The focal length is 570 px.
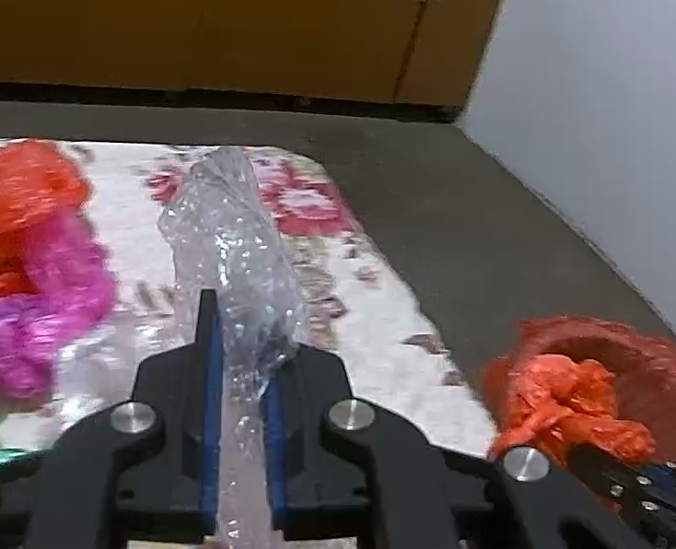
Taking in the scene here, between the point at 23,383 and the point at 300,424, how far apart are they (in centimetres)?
26.0

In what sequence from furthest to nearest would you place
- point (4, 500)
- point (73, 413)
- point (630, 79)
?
point (630, 79), point (73, 413), point (4, 500)

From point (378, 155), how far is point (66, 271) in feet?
5.381

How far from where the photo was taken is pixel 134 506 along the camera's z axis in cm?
6.7

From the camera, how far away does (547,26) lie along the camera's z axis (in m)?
1.839

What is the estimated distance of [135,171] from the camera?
0.502m

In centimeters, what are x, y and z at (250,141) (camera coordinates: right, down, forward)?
(-26.9, -41.4, 171.8)

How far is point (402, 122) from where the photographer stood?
2182 mm

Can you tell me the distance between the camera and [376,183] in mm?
1730

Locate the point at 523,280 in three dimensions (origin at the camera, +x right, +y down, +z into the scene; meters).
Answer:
(0.524, 0.031, 1.541)

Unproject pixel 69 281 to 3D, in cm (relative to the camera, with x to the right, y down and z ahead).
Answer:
(-16.7, 0.9, 32.9)

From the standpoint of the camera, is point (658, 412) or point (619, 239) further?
point (619, 239)

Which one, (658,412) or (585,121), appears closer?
(658,412)

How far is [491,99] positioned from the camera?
7.067ft

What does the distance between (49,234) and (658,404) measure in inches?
22.84

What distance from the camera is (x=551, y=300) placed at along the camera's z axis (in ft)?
4.921

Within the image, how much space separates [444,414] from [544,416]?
0.129 m

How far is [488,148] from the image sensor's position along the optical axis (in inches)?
86.92

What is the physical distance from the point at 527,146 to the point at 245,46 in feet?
3.609

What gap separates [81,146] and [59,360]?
301 millimetres

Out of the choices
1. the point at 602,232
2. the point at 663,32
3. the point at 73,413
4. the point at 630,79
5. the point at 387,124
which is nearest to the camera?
the point at 73,413

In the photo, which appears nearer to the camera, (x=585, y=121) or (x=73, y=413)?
(x=73, y=413)

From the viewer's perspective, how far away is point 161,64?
1.623m
